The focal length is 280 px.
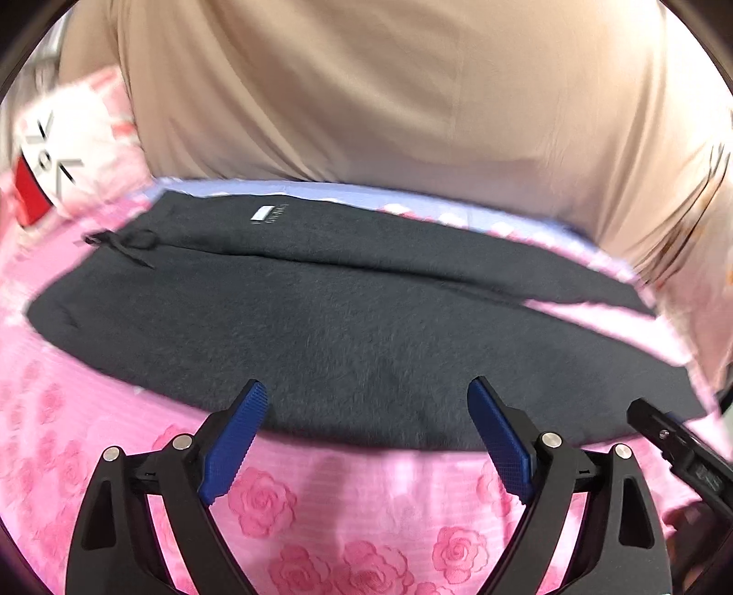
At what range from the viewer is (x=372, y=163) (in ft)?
1.46

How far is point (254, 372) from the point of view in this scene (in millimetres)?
175

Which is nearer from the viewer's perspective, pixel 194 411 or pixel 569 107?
pixel 194 411

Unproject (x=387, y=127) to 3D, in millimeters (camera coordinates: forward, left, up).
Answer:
(372, -29, 277)

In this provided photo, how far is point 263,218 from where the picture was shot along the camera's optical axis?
34.3 centimetres

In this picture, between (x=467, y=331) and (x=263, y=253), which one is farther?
(x=263, y=253)

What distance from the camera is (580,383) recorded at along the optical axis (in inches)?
8.11

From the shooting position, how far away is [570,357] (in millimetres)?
230

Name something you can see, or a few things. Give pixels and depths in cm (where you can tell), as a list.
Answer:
- white cartoon-face pillow (51,156)
- beige draped cloth (390,92): 32.2 cm
- pink rose bedsheet (321,494): 12.5 cm

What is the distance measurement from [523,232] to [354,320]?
41.0cm

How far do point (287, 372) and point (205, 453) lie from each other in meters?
0.12

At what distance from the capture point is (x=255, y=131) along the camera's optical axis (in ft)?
1.32

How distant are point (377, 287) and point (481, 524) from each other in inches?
8.48

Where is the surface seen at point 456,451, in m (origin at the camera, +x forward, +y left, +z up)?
(0.155, -0.055, -0.090)

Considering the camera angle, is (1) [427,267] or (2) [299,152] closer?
(1) [427,267]

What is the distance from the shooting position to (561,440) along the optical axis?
0.215 feet

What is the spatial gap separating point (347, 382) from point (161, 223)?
332mm

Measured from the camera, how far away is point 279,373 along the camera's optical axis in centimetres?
17.9
